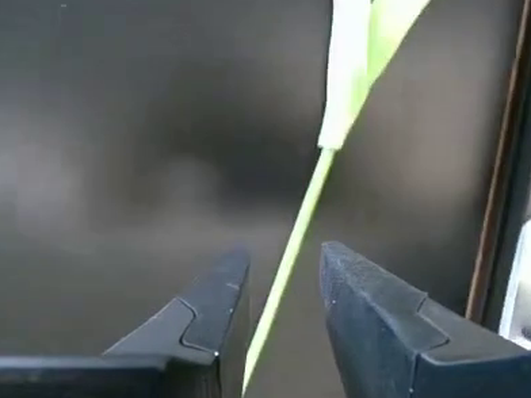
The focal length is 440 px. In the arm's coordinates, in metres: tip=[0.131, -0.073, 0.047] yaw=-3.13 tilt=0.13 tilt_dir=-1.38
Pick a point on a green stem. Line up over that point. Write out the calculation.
Green stem: pixel (300, 226)
Where the gripper would land: (285, 201)
Gap right in the image ≈ 0.006 m
Gap up in the image ≈ -0.010 m
Image right, in the arm's axes = (cos(yaw), sin(yaw)) = (cos(-3.13), sin(-3.13)) = (-1.000, -0.012)
Image up, in the arm's axes = (-sin(yaw), cos(yaw)) = (0.012, -1.000)
Move = gap right · image right + gap up · image up = 0.006 · (-1.000, -0.012) + (-0.010) · (0.012, -1.000) = (-0.006, 0.010) m
Target = tip + move = (0.131, -0.073) + (-0.006, 0.010) = (0.125, -0.063) m
Distance to move = √((-0.006)² + 0.010²) = 0.012 m
Lined up already (within 0.02 m)? 0.012 < 0.02, so yes
